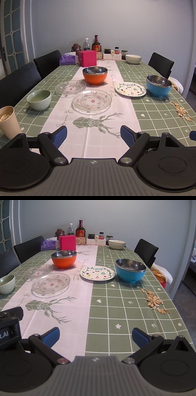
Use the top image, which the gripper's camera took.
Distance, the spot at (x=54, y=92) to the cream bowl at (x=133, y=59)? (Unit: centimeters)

71.3

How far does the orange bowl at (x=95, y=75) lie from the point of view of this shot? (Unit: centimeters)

51.3

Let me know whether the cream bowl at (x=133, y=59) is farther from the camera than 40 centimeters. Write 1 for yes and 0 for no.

1

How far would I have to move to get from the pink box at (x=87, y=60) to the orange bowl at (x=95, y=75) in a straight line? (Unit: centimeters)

37.8

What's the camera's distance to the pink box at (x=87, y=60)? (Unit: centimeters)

83.7

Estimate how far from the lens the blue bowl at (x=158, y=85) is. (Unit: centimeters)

41.8

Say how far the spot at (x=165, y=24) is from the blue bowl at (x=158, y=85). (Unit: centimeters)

107.7

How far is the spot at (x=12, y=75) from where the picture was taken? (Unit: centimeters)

46.4

